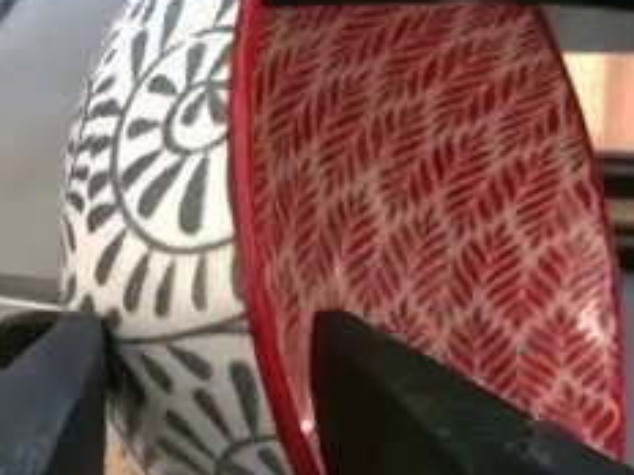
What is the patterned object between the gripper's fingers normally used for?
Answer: Holding or serving food
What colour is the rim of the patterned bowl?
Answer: The rim is red.
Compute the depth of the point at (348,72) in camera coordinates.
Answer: About 15.9cm.
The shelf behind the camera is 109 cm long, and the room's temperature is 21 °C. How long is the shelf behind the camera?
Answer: 109 cm
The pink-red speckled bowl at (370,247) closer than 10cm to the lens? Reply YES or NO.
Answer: NO.
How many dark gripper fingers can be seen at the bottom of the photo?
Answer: There are two dark gripper fingers.
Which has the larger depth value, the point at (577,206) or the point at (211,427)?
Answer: The point at (577,206).
